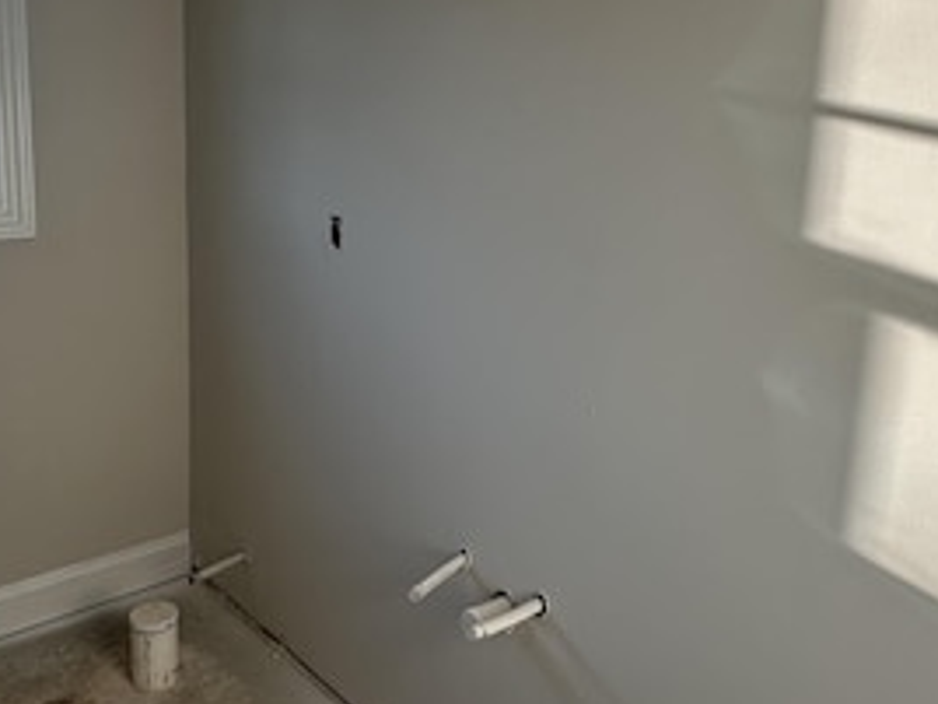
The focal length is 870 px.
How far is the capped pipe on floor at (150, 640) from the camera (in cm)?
225.5
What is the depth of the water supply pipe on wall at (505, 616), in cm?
161.5
